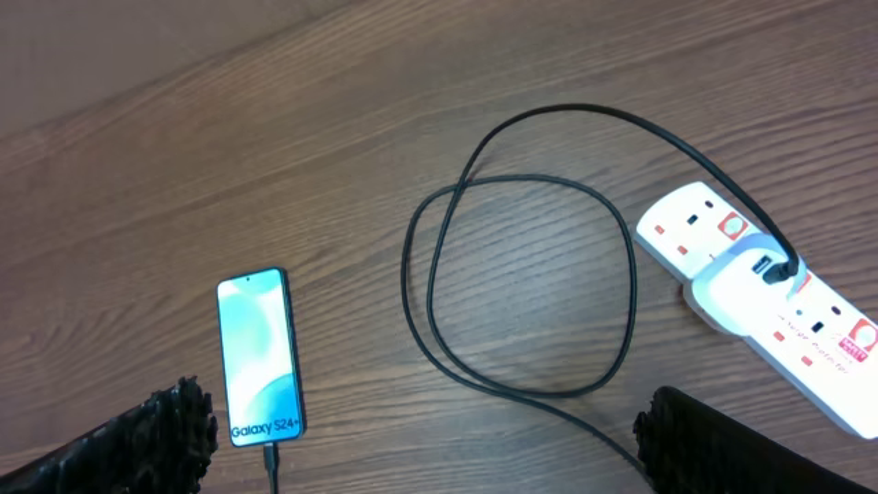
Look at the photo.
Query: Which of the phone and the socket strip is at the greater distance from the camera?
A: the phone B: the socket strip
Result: A
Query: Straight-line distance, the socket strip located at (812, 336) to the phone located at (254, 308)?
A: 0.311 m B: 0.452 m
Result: B
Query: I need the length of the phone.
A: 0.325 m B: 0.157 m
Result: B
